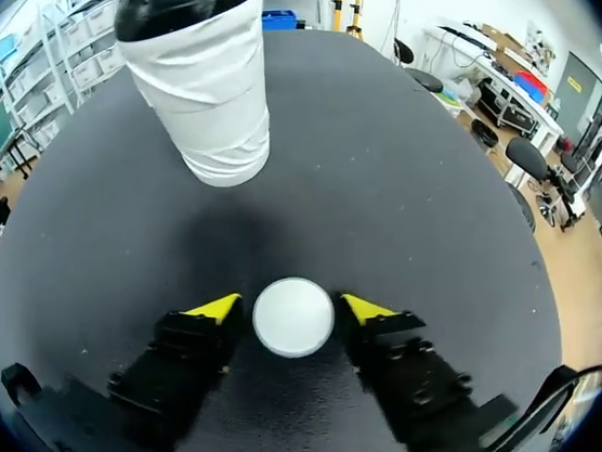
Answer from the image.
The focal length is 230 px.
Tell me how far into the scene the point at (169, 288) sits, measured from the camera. approximately 116 millimetres
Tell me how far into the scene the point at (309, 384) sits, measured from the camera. approximately 93 millimetres
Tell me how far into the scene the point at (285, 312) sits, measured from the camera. approximately 94 millimetres
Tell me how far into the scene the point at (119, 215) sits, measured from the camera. approximately 141 millimetres
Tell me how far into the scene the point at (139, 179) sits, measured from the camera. approximately 161 millimetres
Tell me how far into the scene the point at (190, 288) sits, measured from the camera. approximately 117 millimetres
